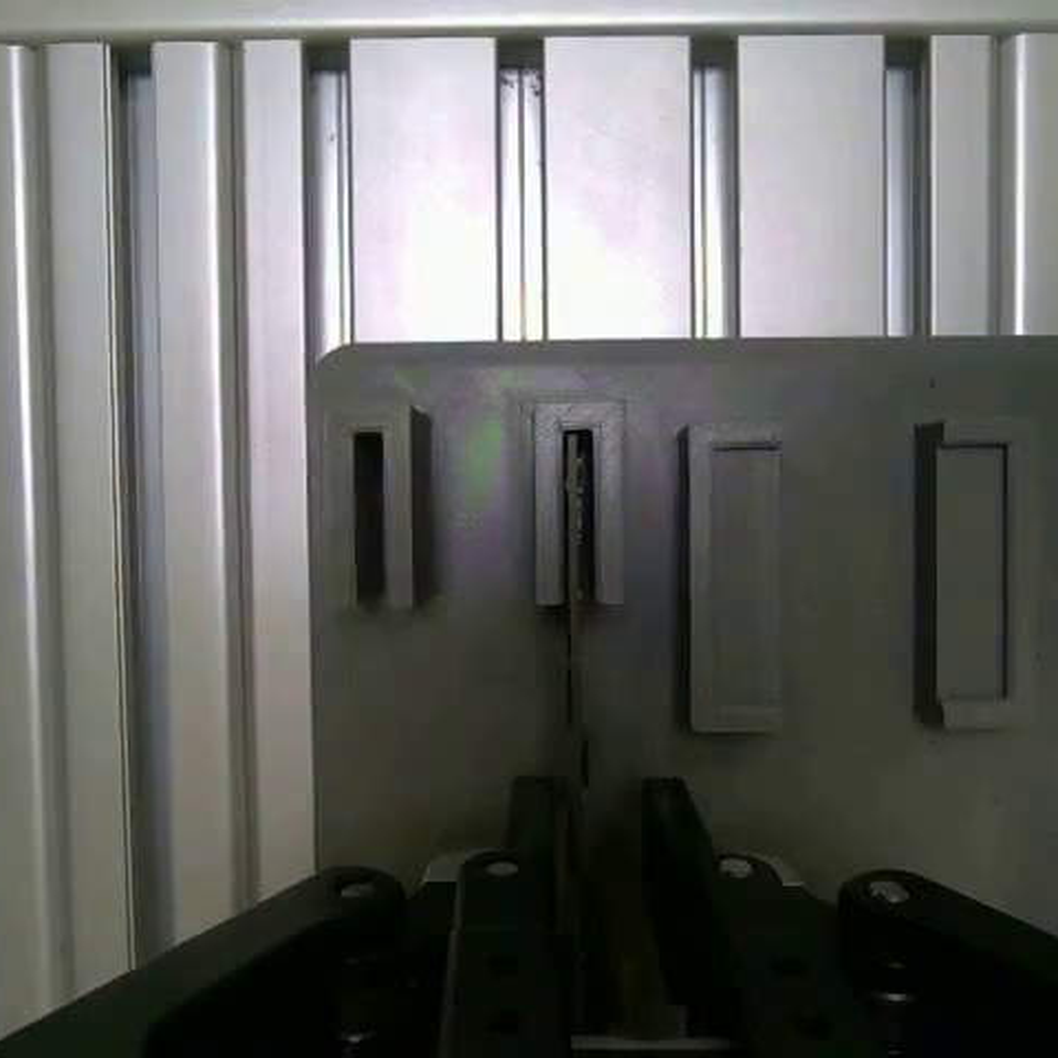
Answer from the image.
From where this photo was taken, how far away is the grey plastic fixture plate, in mm? Just the number.
171
How far does the camera sit from the grey U-shaped holder block near (979, 486), in mm? Just the number.
164
If you measured the grey U-shaped holder block near (979, 486) with a tape, what would you get along its longest side, in mm? Just the number.
58
